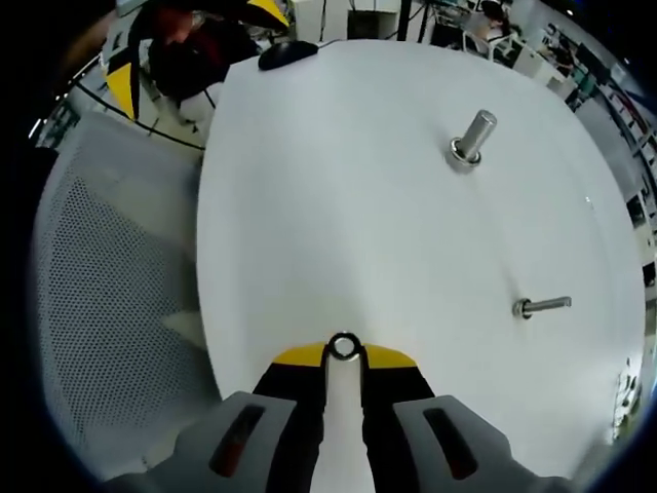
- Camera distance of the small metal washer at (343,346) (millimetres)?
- 126 millimetres.
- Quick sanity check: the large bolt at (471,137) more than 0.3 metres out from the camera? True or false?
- False.
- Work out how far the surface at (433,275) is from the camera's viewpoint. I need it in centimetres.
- 14.9 centimetres.
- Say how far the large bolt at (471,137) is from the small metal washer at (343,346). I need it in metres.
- 0.193 metres.
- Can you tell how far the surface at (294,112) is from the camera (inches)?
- 8.1 inches.
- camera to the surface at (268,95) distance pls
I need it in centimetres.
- 22.4 centimetres.
